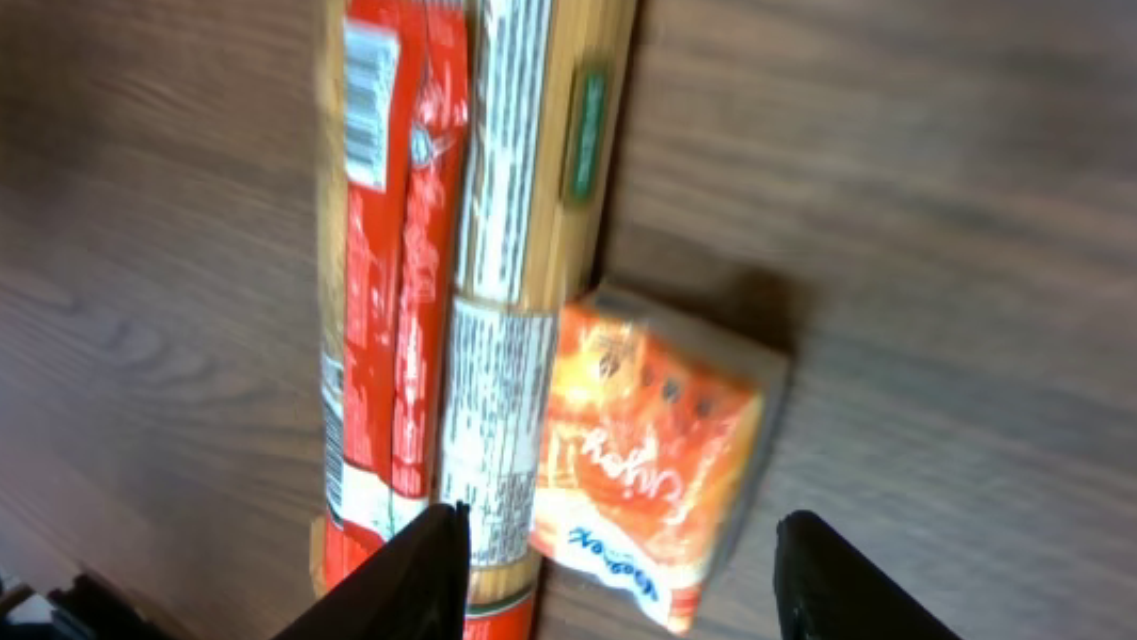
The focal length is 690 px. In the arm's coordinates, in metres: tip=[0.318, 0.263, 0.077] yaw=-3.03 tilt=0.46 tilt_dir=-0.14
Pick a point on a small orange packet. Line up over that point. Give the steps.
Small orange packet: pixel (664, 389)
Going straight down, the gripper lands at: (756, 369)
Error right in the picture: about -0.019 m
Error up in the picture: about -0.007 m
Picture right, in the arm's axes = (cos(yaw), sin(yaw)) = (cos(-3.03), sin(-3.03)) = (-0.994, -0.111)
Picture up, in the arm's axes = (-sin(yaw), cos(yaw)) = (0.111, -0.994)
Move = error right * picture right + error up * picture up = -0.019 * (-0.994, -0.111) + (-0.007) * (0.111, -0.994) = (0.018, 0.009) m
Goal = tip + move = (0.318, 0.263) + (0.018, 0.009) = (0.336, 0.272) m
Distance to move = sqrt(0.018^2 + 0.009^2) = 0.02012 m
Lined up already (within 0.02 m)? 0.02012 >= 0.02, so no
